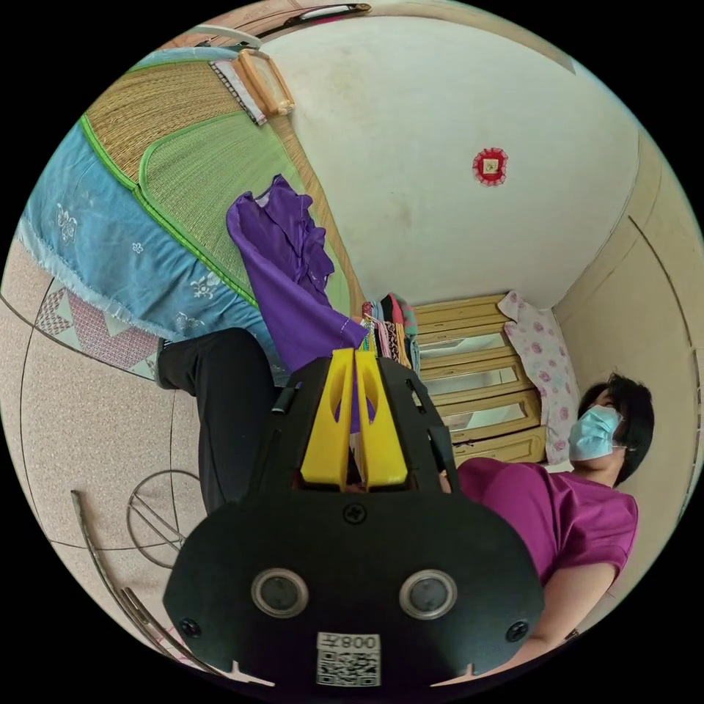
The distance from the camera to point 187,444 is 0.88 m.
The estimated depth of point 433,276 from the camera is 2.36 m.
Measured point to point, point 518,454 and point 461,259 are 2.48 m apart.
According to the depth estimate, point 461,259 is 2.08 m from the camera.
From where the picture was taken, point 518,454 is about 1.92 m away.
